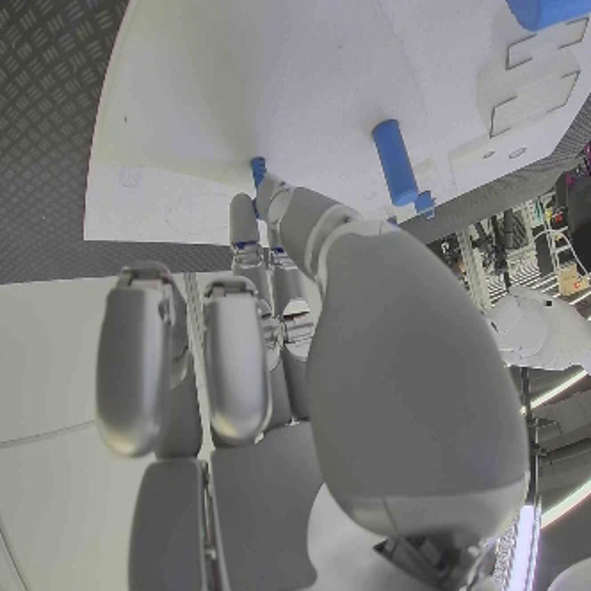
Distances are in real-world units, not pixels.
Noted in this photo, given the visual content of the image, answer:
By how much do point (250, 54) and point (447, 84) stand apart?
111mm

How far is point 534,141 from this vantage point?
15.1 cm

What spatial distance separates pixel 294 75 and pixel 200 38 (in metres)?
0.042

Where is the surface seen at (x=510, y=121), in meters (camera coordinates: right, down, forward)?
(0.143, -0.095, 0.102)

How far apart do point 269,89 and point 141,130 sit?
0.198ft

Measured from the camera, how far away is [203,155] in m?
0.117

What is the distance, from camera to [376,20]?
0.066 metres

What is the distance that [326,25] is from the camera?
6.6 centimetres

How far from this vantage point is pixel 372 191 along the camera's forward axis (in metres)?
0.214

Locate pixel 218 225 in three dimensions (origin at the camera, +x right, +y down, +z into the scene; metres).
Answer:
(-0.074, -0.052, 0.217)

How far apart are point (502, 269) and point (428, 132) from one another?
70.1 centimetres

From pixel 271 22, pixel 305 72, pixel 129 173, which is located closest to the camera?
pixel 271 22

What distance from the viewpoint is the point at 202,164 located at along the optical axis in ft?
0.400

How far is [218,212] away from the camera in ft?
0.648

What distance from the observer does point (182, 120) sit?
0.300 feet

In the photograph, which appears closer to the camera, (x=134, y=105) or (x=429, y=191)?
(x=134, y=105)

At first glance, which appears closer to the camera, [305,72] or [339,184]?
[305,72]

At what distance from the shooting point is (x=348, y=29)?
68 millimetres

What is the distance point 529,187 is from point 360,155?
0.466 meters

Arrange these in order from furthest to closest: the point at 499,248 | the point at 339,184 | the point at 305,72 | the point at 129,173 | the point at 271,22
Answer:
the point at 499,248 > the point at 339,184 > the point at 129,173 > the point at 305,72 > the point at 271,22

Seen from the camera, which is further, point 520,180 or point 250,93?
point 520,180

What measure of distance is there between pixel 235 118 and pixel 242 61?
27 mm

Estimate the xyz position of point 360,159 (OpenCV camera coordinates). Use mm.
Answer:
(45, -78, 156)
